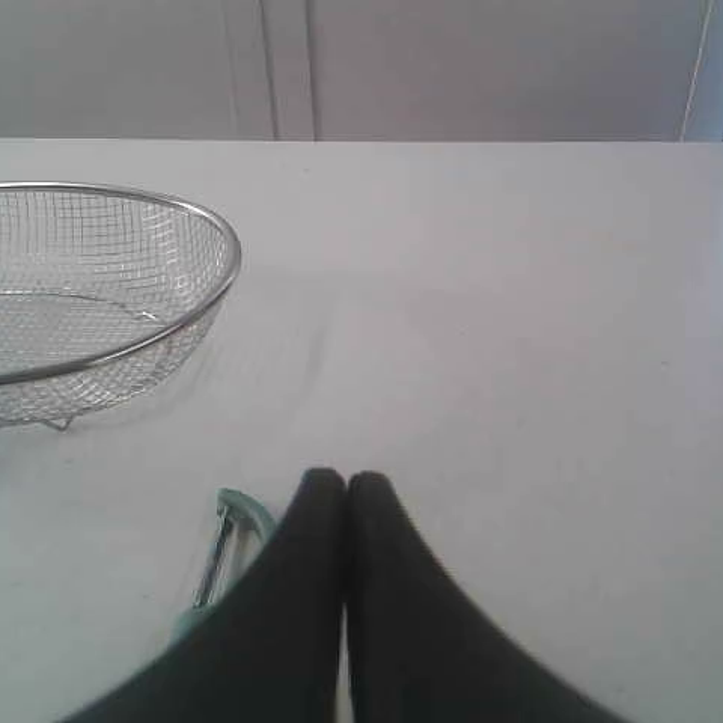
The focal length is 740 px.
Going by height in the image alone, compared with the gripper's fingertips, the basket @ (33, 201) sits higher.
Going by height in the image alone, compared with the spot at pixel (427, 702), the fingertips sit higher.
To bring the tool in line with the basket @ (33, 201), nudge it left.
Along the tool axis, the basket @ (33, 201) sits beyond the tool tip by 39 cm.
